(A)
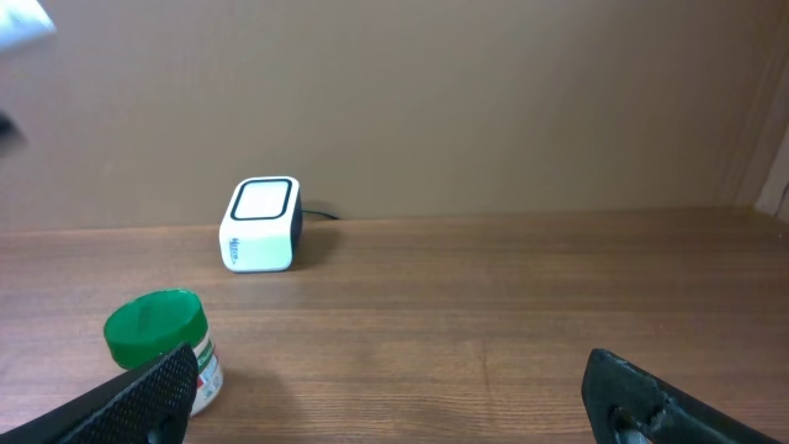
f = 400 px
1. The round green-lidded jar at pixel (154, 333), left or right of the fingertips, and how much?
left 16.6 centimetres
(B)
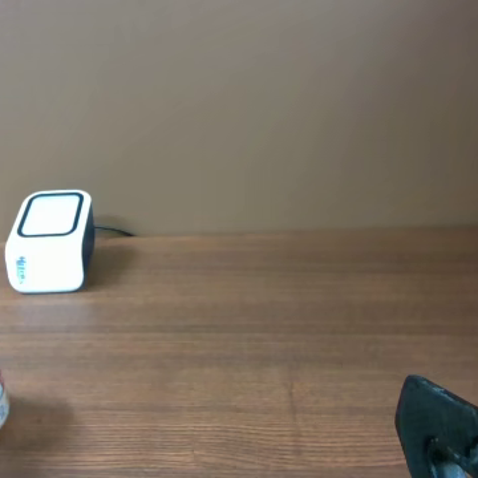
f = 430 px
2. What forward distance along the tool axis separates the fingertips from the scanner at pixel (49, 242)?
about 37.4 centimetres
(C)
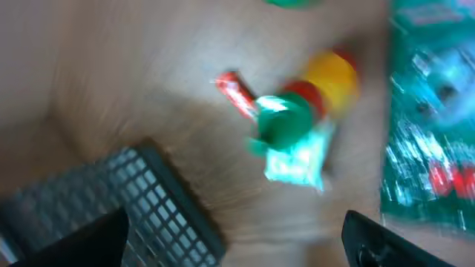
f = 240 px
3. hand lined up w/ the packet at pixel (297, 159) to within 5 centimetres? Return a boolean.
false
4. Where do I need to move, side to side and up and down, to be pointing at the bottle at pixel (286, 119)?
right 3.9 centimetres, up 0.2 centimetres
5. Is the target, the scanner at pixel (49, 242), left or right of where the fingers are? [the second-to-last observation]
left
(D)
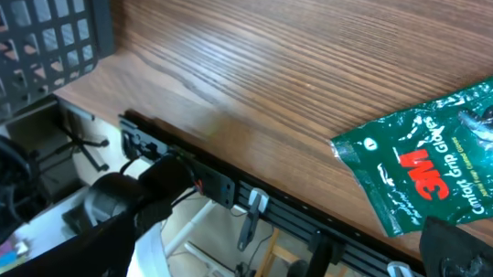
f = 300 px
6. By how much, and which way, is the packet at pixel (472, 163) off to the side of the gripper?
right 17.4 centimetres
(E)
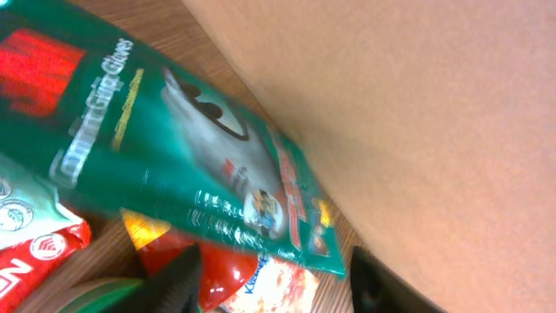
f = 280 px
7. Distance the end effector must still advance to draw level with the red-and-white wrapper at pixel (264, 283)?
about 8.1 centimetres
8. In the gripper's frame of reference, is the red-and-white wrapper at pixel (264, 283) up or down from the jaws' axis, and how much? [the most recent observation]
down 10.4 centimetres
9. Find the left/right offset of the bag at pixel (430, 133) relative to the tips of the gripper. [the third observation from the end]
right 18.9 centimetres
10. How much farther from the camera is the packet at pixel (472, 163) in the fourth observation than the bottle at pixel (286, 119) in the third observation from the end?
7.5 centimetres
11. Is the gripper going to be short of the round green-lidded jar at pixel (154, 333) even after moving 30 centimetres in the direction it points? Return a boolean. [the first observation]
false
